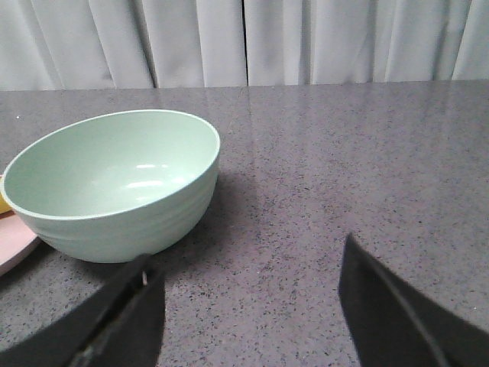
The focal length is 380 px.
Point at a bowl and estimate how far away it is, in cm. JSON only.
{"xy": [112, 186], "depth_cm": 44.7}
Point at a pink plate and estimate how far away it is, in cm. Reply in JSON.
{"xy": [12, 238], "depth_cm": 40.4}
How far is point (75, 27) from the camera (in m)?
0.746
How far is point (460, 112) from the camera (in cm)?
60.6
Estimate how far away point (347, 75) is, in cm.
74.0
